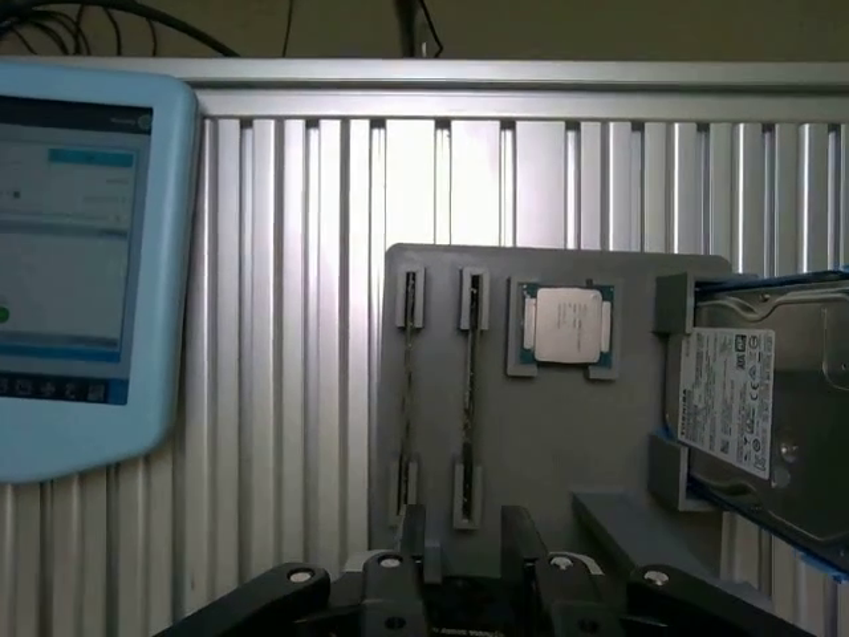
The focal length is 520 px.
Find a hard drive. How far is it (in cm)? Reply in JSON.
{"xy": [756, 400], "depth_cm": 22.0}
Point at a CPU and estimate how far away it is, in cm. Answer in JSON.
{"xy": [569, 325], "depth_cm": 29.6}
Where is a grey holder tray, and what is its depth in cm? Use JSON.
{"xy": [557, 439], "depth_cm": 30.9}
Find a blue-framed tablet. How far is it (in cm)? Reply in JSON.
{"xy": [66, 266], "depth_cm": 28.6}
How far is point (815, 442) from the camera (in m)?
0.187
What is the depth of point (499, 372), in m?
0.309
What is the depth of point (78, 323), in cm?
28.4
